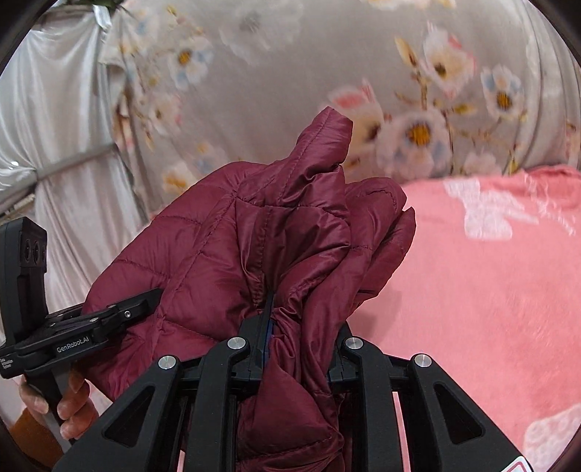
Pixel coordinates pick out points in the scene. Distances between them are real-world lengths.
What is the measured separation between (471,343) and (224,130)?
0.68m

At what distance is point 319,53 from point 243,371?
549 millimetres

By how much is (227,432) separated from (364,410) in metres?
0.04

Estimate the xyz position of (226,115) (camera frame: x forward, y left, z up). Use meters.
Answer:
(0.531, 0.172, 0.324)

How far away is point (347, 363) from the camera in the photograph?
7.0 cm

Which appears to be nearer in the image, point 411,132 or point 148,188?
point 411,132

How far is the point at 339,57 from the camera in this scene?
37.3 cm

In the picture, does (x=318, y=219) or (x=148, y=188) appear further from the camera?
(x=148, y=188)

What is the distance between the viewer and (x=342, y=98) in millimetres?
429

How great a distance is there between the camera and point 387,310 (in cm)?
25.1

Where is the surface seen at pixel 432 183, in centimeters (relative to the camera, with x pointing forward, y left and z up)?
(50.6, -37.4, 14.3)

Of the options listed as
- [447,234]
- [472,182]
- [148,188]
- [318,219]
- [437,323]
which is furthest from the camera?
[148,188]

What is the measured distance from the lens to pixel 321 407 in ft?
0.20

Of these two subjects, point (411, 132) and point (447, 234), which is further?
point (411, 132)

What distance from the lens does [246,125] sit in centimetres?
53.5

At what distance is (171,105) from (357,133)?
1.789ft

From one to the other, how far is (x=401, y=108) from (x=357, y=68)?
0.444 ft

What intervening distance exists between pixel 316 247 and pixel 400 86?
50.2 centimetres

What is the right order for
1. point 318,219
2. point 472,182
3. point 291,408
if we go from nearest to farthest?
point 291,408 < point 318,219 < point 472,182

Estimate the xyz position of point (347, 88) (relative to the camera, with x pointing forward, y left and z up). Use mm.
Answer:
(413, -124, 325)

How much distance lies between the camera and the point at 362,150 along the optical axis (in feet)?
1.65

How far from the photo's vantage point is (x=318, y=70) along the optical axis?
401 millimetres

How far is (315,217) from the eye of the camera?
3.95 inches
